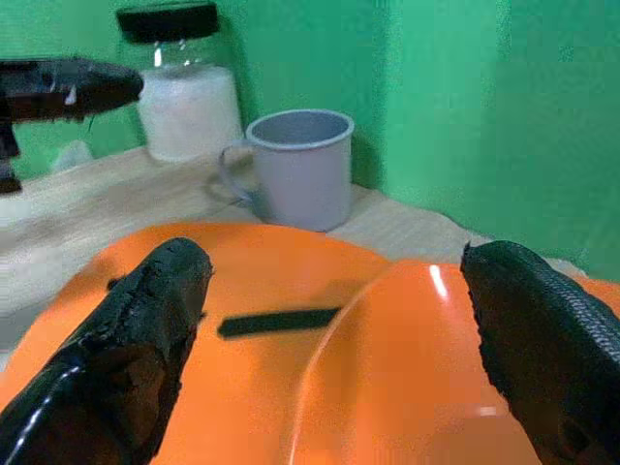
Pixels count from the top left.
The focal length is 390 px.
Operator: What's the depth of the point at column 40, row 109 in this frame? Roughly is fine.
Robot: 19 centimeters
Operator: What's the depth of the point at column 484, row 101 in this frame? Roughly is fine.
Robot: 25 centimeters
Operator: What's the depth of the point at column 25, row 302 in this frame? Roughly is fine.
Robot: 25 centimeters
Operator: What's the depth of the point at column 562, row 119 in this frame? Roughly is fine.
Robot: 22 centimeters
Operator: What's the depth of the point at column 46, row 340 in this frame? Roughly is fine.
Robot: 22 centimeters
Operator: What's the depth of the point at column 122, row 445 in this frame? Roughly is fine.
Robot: 6 centimeters
